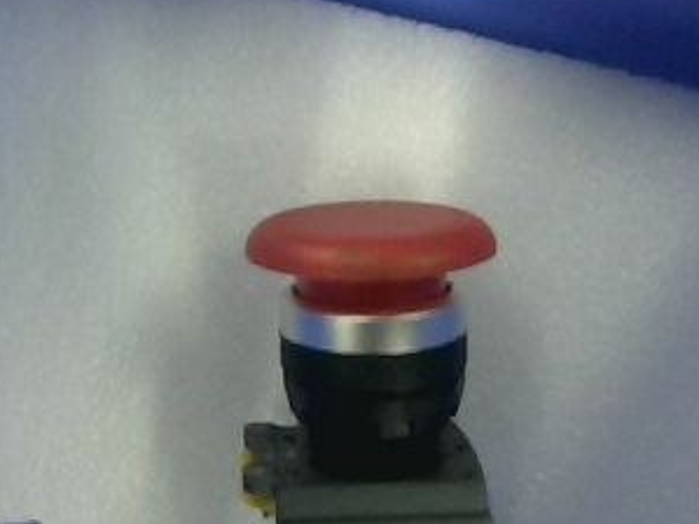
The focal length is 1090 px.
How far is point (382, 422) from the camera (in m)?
0.197
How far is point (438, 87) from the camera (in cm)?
22.9
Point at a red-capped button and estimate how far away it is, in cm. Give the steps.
Position in the image: (365, 260)
Edge pixels: (248, 257), (487, 257)
Apparent size = 487 − 248 = 239 px
True size ≈ 4.6 cm
Depth = focal length × true size / apparent size = 1090 × 4.6 / 239 = 21.0 cm
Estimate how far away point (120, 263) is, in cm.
22.8
